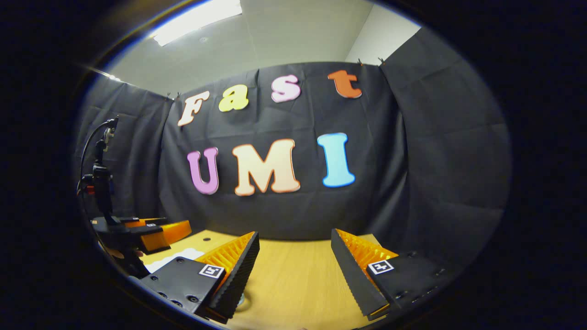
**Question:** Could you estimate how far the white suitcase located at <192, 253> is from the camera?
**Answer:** That's 497 millimetres.

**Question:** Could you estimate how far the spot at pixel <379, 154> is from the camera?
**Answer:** That's 680 millimetres.

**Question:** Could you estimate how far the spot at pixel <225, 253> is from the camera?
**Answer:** That's 96 millimetres.

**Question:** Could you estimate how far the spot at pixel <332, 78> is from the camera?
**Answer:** That's 756 millimetres.

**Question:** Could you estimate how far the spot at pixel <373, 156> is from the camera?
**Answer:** That's 682 millimetres.

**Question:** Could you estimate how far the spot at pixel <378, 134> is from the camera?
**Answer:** That's 687 millimetres.

